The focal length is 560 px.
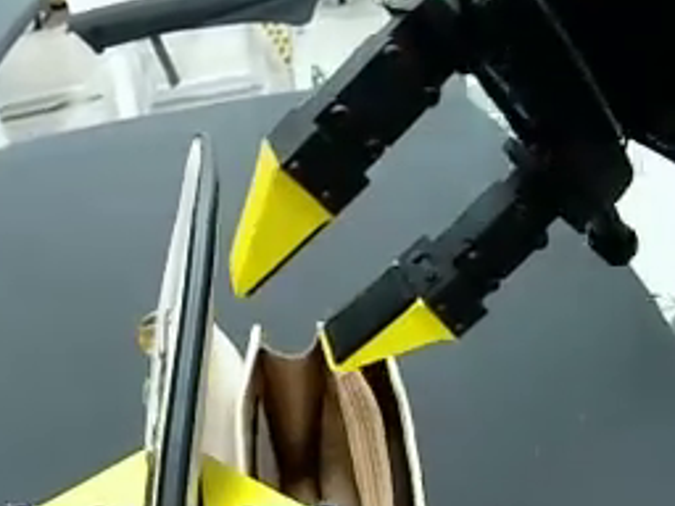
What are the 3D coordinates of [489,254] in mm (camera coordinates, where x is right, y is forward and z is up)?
(50, 177, 0)

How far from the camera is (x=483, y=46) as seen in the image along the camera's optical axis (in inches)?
5.83

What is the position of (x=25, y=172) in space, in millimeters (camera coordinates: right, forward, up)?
(-395, 630, 107)

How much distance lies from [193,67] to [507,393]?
272.9cm

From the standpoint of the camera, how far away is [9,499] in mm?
298

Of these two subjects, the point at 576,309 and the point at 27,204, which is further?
the point at 27,204

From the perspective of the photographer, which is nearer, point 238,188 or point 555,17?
point 555,17

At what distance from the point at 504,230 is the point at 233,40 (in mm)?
3145

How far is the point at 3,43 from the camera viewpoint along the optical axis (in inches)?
48.41

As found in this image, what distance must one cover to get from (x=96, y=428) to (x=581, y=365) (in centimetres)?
36.6

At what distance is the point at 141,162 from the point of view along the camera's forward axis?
63.6 centimetres

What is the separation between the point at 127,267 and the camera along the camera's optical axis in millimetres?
486

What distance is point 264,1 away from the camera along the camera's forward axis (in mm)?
1390

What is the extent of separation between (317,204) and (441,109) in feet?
1.95

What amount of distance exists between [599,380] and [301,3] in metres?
1.31

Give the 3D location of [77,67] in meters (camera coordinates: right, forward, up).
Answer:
(-1.650, 3.254, 1.258)

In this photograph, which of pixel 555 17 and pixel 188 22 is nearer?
pixel 555 17

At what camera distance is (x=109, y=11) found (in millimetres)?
1283

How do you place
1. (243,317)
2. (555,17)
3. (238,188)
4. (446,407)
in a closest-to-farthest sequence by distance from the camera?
(555,17), (446,407), (243,317), (238,188)

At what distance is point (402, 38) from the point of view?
0.512ft

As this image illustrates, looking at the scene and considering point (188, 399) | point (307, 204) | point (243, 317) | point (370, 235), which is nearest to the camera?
point (188, 399)

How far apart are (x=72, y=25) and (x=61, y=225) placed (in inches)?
39.52

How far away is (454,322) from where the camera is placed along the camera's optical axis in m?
0.18
